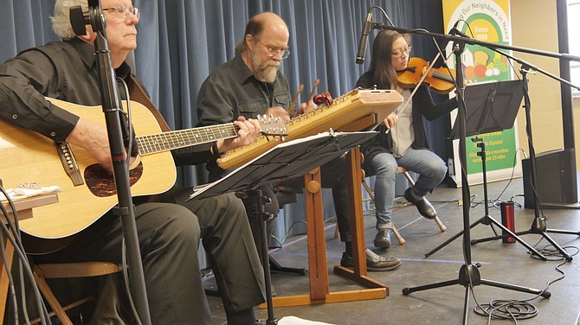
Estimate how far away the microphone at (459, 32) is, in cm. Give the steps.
Edge pixels: (448, 32), (472, 32)
True size parallel to the image plane ≈ 9.8 cm
Apparent size = 472 − 448 = 24 px
Focal length ≈ 560 px
Depth = focal length × true size / apparent size = 560 × 9.8 / 24 = 228.7 cm
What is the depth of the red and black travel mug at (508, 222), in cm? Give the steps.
Edge pixels: (507, 201), (509, 243)
True size parallel to the image plane ≈ 25.2 cm
Apparent size = √((509 − 507)² + (243 − 201)²) = 42 px
Depth = focal length × true size / apparent size = 560 × 25.2 / 42 = 336.0 cm
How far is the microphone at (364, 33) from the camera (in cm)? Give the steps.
Edge pixels: (372, 8), (358, 64)
True size parallel to the image plane ≈ 22.4 cm
Apparent size = √((372 − 358)² + (64 − 8)²) = 58 px
Depth = focal length × true size / apparent size = 560 × 22.4 / 58 = 216.3 cm
